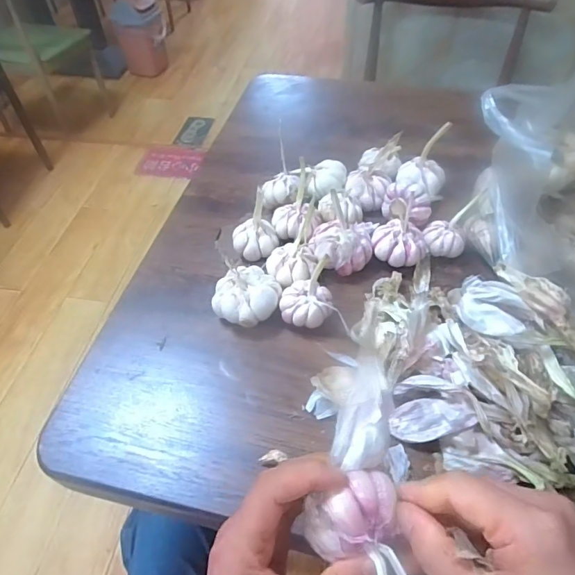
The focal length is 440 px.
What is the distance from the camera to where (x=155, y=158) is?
74.53 inches

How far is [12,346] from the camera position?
129.3cm

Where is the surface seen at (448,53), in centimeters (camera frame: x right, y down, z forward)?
(46.0, -66.5, 125.7)

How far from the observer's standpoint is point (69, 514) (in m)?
0.98

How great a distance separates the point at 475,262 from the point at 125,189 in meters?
1.57

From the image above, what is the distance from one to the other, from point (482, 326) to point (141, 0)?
2674 millimetres

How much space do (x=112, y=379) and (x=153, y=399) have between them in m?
0.05

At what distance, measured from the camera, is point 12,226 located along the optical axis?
1.65m

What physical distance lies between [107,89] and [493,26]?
1962 millimetres

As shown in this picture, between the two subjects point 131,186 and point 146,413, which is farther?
point 131,186

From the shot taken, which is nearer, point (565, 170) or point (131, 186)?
point (565, 170)

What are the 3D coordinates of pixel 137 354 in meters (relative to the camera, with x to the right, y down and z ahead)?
(-0.142, 0.064, 0.420)

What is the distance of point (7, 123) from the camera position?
2246 millimetres

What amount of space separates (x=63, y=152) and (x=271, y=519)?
6.877ft

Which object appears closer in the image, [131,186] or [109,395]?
[109,395]

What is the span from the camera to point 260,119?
675mm

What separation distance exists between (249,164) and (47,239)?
4.238ft

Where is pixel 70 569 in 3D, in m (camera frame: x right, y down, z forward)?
(-0.454, 0.591, 0.924)

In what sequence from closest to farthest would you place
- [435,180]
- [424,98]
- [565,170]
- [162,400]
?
[162,400] < [565,170] < [435,180] < [424,98]

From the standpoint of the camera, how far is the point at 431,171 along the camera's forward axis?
1.730ft

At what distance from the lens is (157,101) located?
252.1 cm

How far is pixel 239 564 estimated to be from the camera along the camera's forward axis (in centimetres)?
21.6

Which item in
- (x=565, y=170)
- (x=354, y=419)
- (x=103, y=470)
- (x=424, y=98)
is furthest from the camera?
(x=424, y=98)
